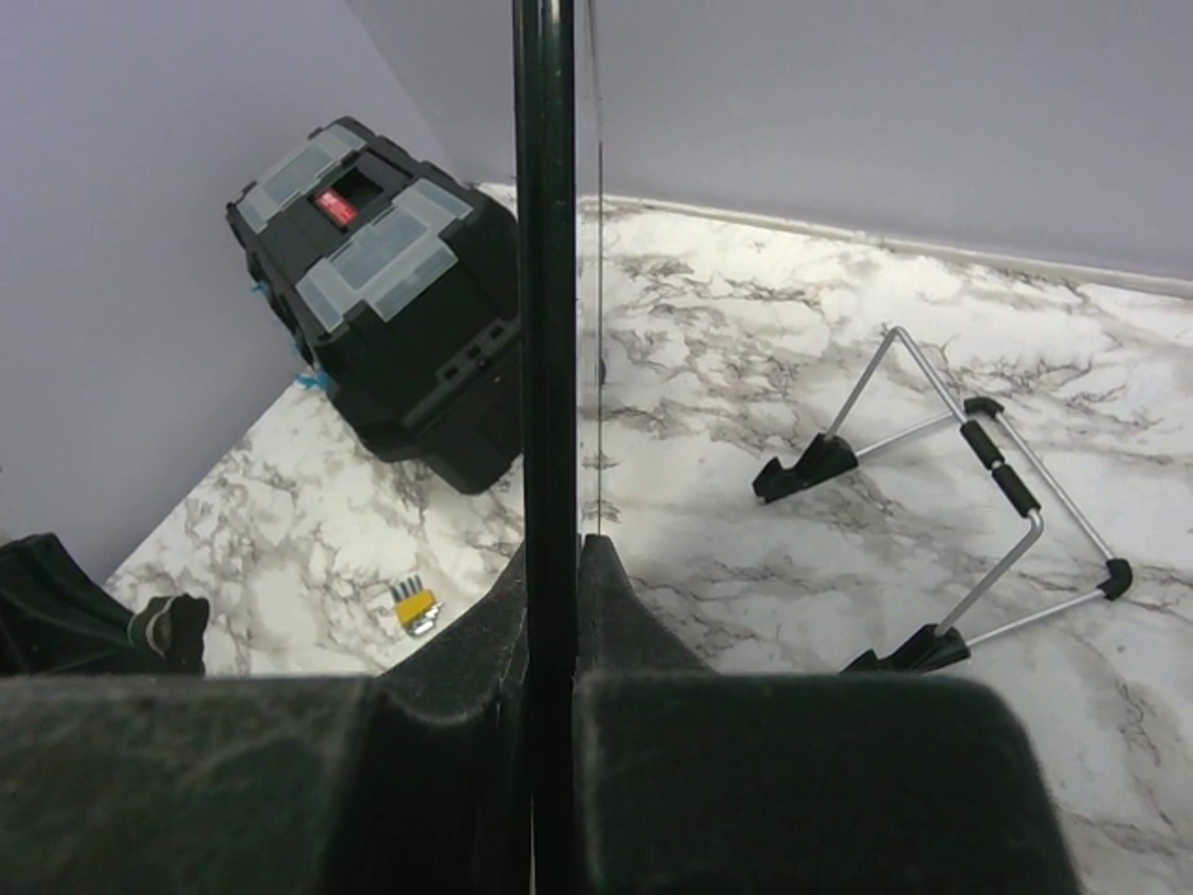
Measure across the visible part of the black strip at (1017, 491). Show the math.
Physical span ≈ 2.5 cm
Opposite edges: (999, 466), (1030, 510)
Span in pixels = √((1030 − 999)² + (510 − 466)²) = 54 px
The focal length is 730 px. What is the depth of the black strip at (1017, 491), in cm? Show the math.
Distance from the camera = focal length × physical span / span in pixels = 730 × 2.5 / 54 = 33.8 cm
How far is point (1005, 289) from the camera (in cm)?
55.2
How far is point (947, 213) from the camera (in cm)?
58.4
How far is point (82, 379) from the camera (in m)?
0.812
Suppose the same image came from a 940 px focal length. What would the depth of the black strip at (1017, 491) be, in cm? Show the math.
Distance from the camera = focal length × physical span / span in pixels = 940 × 2.5 / 54 = 43.5 cm
